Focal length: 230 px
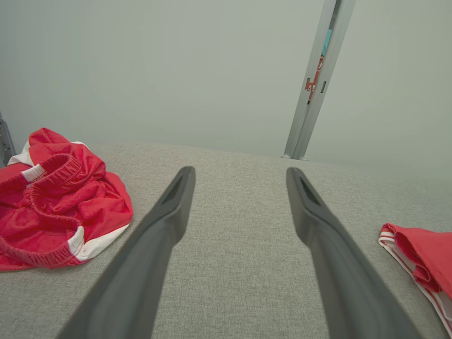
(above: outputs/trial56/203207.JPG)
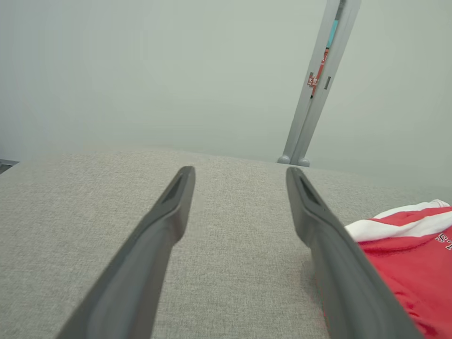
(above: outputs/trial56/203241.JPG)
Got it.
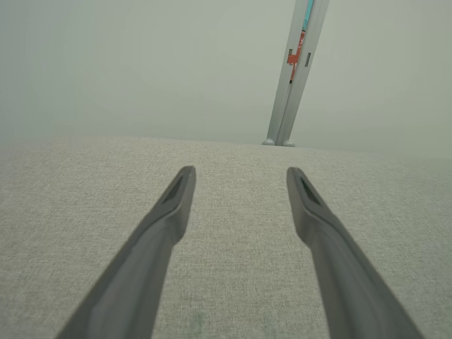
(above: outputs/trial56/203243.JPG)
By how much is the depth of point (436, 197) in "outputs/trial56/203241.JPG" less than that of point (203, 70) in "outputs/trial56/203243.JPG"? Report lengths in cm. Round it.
19
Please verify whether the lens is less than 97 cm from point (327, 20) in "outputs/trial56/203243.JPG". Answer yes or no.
Yes.
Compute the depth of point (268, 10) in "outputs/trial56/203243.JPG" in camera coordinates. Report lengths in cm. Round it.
53
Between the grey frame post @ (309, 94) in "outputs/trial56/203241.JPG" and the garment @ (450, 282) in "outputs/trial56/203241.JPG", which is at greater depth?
grey frame post
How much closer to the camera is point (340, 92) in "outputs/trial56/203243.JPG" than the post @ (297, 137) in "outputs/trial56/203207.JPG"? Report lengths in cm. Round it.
12
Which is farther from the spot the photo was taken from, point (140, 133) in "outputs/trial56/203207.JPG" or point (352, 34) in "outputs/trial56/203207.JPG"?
point (140, 133) in "outputs/trial56/203207.JPG"
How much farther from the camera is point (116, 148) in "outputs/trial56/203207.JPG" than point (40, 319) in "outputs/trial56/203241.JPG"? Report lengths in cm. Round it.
26
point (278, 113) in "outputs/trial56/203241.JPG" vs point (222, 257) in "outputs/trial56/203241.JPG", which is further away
point (278, 113) in "outputs/trial56/203241.JPG"
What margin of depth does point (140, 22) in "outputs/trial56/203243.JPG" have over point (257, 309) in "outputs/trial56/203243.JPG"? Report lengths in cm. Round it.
36
